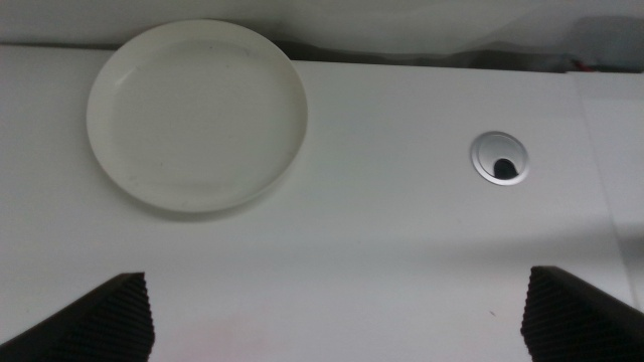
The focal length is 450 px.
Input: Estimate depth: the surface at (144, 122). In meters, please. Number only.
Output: 0.398
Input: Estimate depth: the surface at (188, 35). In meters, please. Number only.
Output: 0.423
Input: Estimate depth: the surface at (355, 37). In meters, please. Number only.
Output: 0.461
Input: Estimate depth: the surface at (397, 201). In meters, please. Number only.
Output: 0.399
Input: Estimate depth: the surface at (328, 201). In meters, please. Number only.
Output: 0.391
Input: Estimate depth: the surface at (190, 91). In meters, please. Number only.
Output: 0.414
